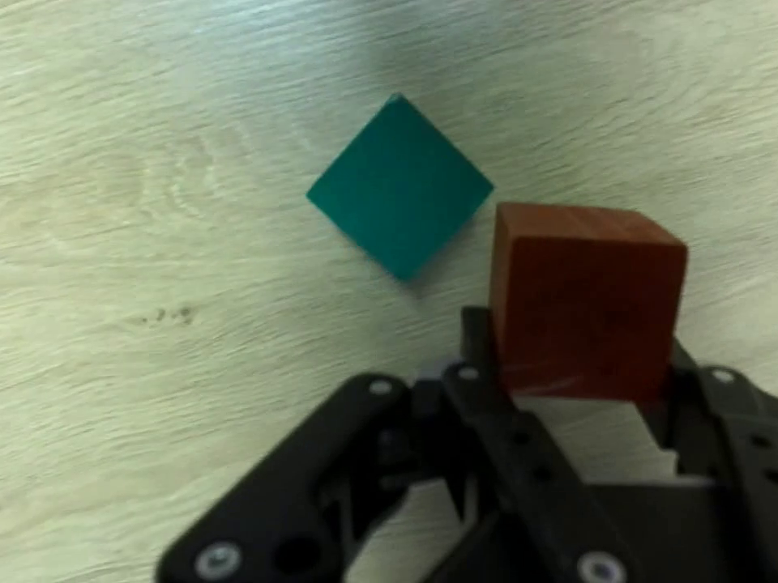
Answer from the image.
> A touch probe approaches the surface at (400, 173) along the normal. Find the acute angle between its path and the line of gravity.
4 degrees
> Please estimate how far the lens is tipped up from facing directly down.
17 degrees
